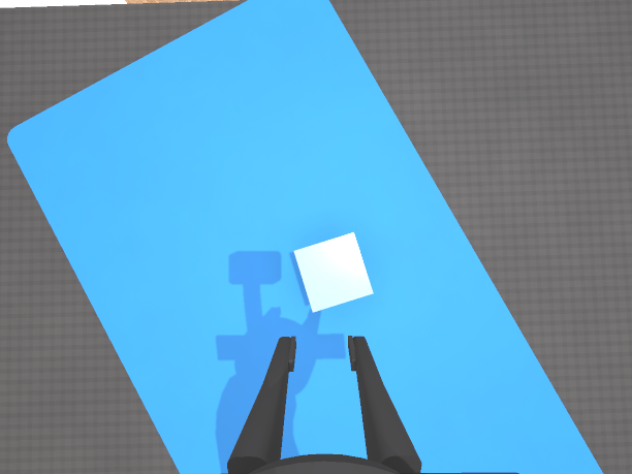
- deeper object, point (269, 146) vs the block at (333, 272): point (269, 146)
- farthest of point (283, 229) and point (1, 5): point (1, 5)
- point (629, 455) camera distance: 25.9 centimetres
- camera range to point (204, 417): 26.0 centimetres
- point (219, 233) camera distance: 26.6 centimetres
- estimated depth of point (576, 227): 26.6 centimetres
